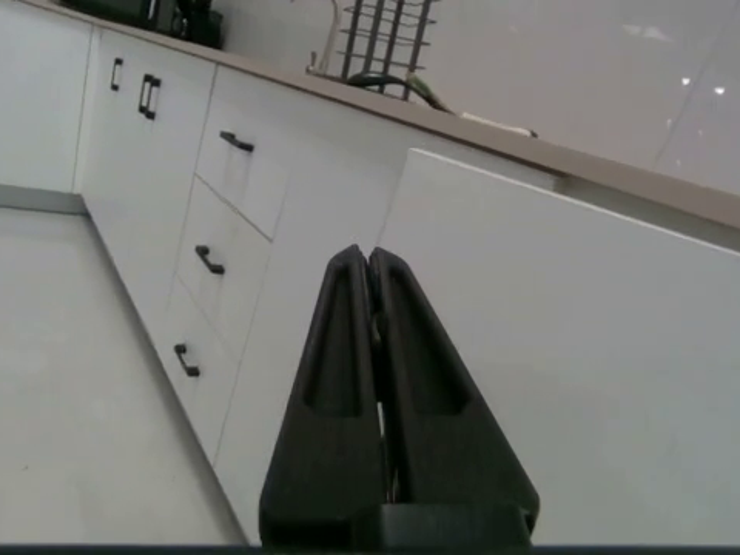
What's the z-distance of pixel column 5, row 105 from the camera?
Answer: 165 centimetres
How far is pixel column 110, row 185 from me, looking through this camera?
Answer: 156 centimetres
quick check: pixel column 8, row 227 or pixel column 42, row 381 closer to cam?
Answer: pixel column 42, row 381
Of pixel column 182, row 208 and pixel column 30, row 250, is the latter farther from the camera? True or false?
Answer: true
What depth would a depth sensor at the camera report for pixel column 22, row 232?
Answer: 172 centimetres
So how far is pixel column 8, row 227 from pixel column 42, row 381?
Answer: 96 centimetres
How far does pixel column 182, row 208 sit from pixel column 5, row 105?
Answer: 113 centimetres
